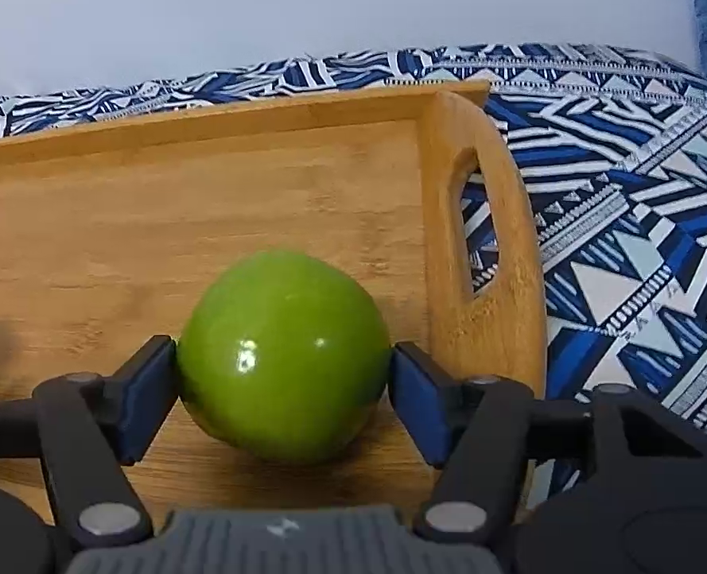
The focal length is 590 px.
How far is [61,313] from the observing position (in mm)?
234

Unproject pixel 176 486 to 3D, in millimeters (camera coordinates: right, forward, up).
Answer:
(-52, 170, -62)

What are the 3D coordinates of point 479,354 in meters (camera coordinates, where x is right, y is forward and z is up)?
(0.038, 0.174, -0.021)

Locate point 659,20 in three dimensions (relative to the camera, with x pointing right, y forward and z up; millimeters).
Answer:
(304, 475, 242)

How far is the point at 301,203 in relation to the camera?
0.27m

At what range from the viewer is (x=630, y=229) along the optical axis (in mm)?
252

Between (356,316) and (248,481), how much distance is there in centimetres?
7.5

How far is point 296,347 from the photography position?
117 mm

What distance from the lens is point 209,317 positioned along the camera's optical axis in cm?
12.4

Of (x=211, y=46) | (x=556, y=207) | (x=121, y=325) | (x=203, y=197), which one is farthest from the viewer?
(x=211, y=46)

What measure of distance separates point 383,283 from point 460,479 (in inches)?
6.27

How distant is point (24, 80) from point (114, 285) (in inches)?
17.42

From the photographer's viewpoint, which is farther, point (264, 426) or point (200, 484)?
point (200, 484)

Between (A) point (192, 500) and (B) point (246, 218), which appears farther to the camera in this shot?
(B) point (246, 218)

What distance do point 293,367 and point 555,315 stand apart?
135 mm

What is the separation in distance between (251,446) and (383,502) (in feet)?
0.18

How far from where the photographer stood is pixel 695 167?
28.9 centimetres

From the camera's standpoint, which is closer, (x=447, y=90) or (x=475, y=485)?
(x=475, y=485)

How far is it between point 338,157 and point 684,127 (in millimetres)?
223

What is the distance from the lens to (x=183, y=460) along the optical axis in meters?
0.18

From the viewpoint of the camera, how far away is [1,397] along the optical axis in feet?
0.66

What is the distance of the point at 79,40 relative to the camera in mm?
507

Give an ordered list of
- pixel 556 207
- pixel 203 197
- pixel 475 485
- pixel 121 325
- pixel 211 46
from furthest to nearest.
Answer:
pixel 211 46 → pixel 203 197 → pixel 556 207 → pixel 121 325 → pixel 475 485
